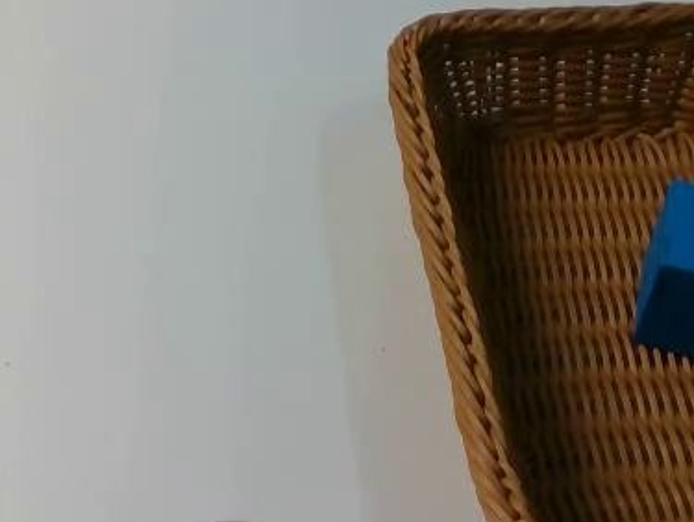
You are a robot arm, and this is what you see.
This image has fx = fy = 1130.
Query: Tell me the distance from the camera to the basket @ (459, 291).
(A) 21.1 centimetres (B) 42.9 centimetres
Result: B
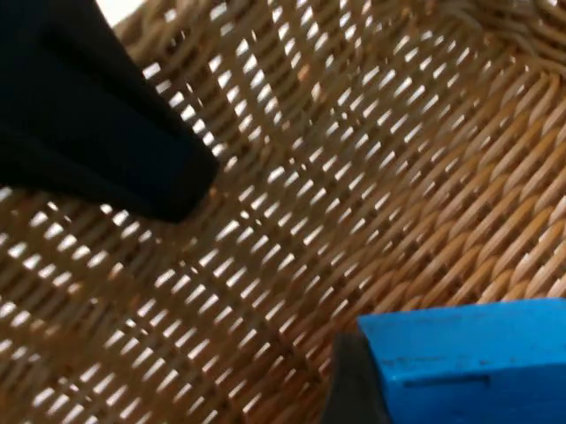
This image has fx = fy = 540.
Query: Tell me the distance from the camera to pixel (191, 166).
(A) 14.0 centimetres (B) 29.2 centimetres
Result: A
